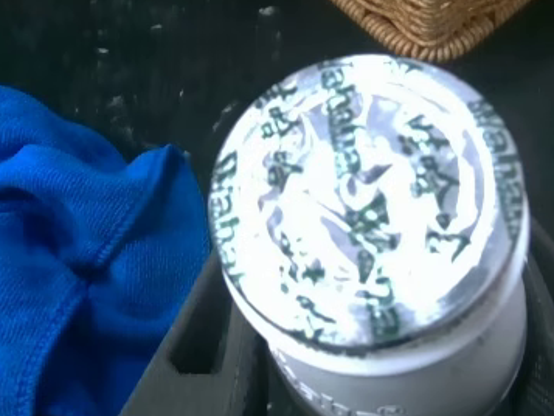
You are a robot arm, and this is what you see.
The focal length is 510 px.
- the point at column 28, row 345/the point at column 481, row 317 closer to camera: point at column 481, row 317
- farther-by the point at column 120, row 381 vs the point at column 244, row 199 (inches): 4.4
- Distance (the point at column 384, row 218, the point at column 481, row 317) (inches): 0.7
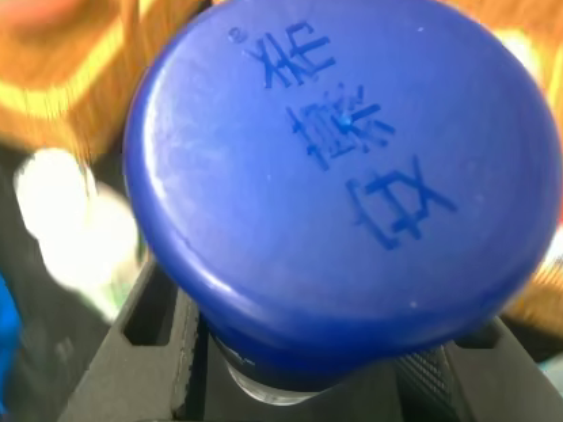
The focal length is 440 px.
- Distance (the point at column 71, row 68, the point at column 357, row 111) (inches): 16.1
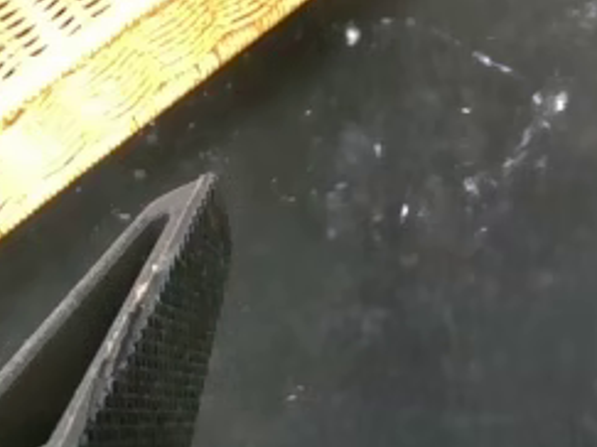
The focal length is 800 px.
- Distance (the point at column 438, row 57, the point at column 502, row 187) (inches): 2.5
